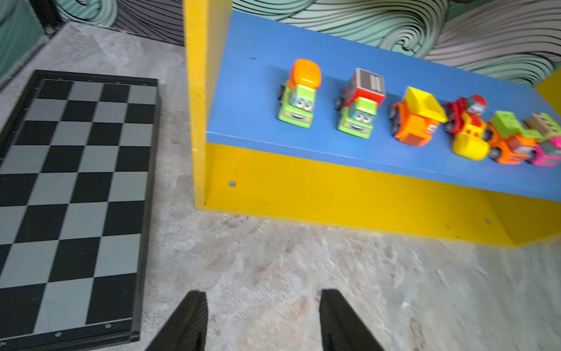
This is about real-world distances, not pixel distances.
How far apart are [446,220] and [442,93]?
0.613ft

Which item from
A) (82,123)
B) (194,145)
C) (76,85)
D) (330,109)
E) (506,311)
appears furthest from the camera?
(506,311)

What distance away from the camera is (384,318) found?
0.978 ft

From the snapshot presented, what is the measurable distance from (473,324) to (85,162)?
1.688 feet

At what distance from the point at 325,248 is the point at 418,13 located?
1.542 ft

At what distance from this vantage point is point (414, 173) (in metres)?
0.24

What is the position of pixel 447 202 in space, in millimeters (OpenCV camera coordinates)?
(275, 41, 411)

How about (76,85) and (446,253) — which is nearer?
(76,85)

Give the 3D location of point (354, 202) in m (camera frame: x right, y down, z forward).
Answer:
(0.109, 0.038, 0.360)

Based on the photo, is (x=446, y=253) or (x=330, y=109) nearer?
(x=330, y=109)

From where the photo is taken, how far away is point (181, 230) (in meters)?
0.28

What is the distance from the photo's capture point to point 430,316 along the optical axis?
316mm

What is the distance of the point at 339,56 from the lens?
11.90 inches

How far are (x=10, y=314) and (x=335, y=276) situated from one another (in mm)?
316

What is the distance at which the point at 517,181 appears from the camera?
0.27 metres

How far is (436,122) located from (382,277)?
0.20m

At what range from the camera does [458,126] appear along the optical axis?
0.27 metres

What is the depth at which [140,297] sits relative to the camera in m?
0.22

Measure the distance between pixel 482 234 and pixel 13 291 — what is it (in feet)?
1.90

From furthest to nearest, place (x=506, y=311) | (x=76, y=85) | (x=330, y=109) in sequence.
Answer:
1. (x=506, y=311)
2. (x=76, y=85)
3. (x=330, y=109)

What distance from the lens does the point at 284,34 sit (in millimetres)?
295

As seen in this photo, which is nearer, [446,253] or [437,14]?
[446,253]

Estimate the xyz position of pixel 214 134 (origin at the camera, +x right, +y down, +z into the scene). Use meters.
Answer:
(-0.056, -0.031, 0.189)
